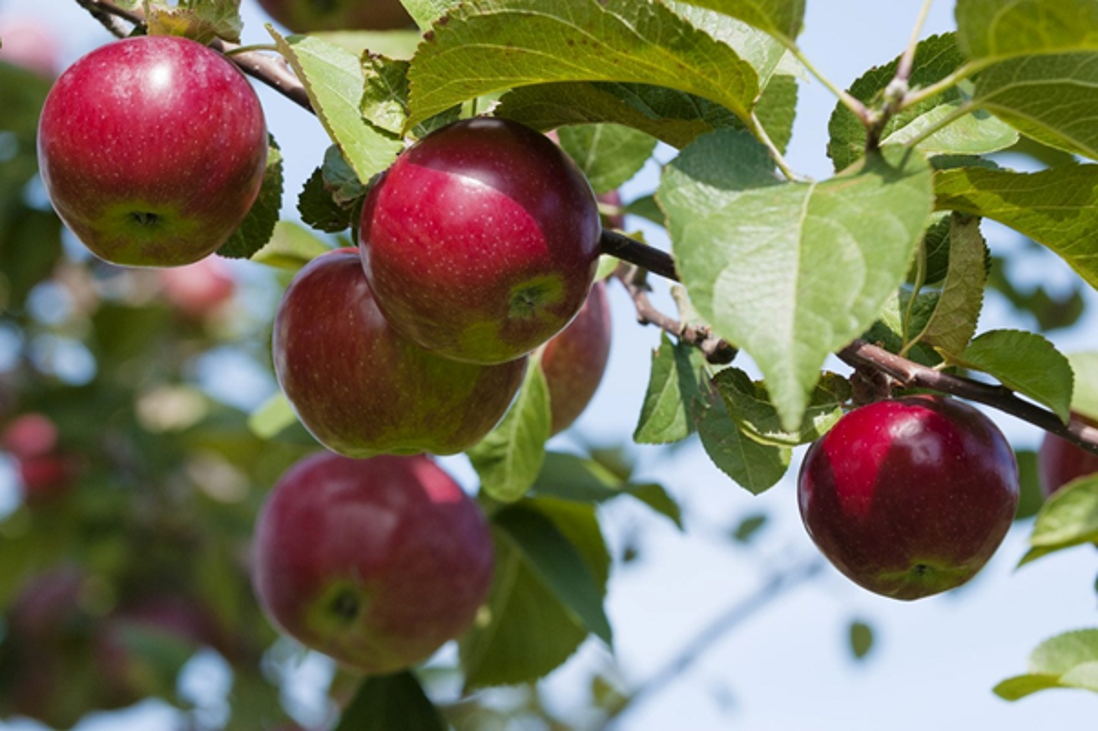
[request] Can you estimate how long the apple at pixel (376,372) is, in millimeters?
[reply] It's 81 mm long.
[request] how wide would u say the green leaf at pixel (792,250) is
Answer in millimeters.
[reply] Probably around 63 mm.
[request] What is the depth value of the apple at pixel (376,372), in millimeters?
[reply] Roughly 649 mm.
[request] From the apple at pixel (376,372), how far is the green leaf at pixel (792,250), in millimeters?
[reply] I'd say 190 mm.
